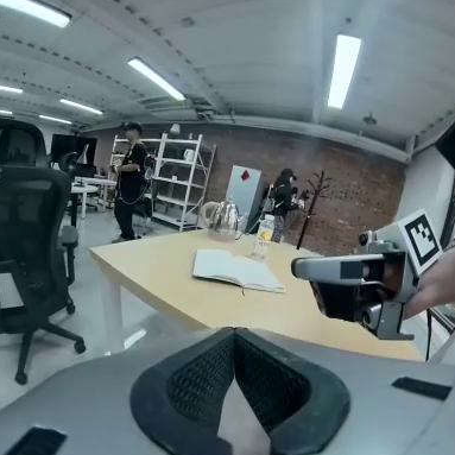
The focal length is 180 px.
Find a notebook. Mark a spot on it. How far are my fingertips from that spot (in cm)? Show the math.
Where the fingertips would meet: at (242, 325), depth ≈ 11.0 cm
Notebook: at (238, 270), depth ≈ 57.5 cm
Forward = object depth − fingertip depth = 57.5 − 11.0 = 46.5 cm
Right of the fingertips ≈ 1.9 cm
Down from the fingertips ≈ 3.5 cm
Total distance = √(forward² + right² + down²) = √(46.5² + 1.9² + 3.5²) = 46.7 cm
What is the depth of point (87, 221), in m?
2.819
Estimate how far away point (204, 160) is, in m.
3.888
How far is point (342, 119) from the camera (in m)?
2.458
